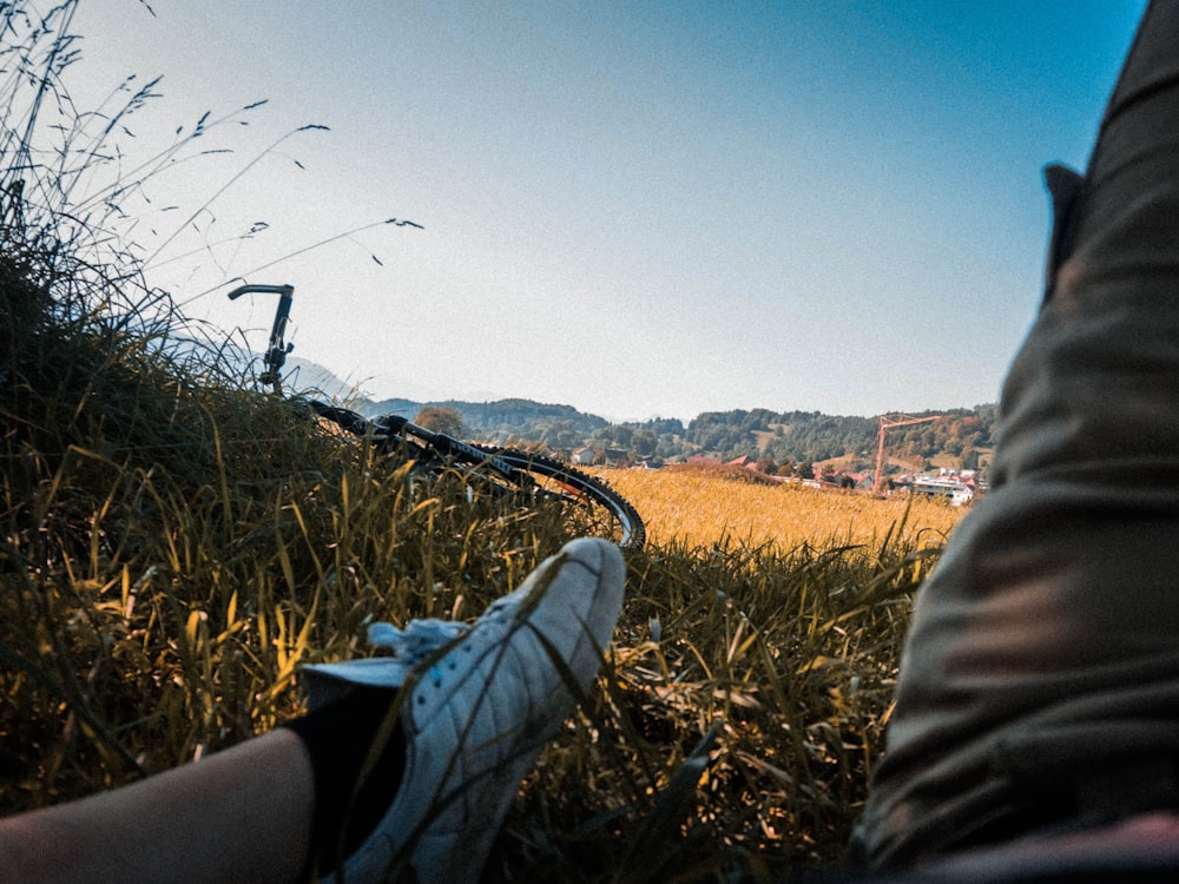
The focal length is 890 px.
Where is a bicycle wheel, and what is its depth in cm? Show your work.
Position in the image: (575, 496)
Opposite edges: (474, 446), (645, 538)
Size in pixels = √((645 − 474)² + (538 − 446)²) = 194 px
Actual size ≈ 58.8 cm
Distance = focal length × actual size ÷ size in pixels = 890 × 58.8 ÷ 194 = 269.8 cm
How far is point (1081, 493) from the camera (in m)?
1.070
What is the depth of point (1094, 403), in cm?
110.0
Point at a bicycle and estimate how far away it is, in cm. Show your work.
Position in the image: (462, 454)
Opposite edges: (229, 295), (643, 539)
Size in pixels = √((643 − 229)² + (539 − 295)²) = 481 px
Actual size ≈ 133.2 cm
Distance = focal length × actual size ÷ size in pixels = 890 × 133.2 ÷ 481 = 246.5 cm
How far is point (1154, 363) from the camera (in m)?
1.095
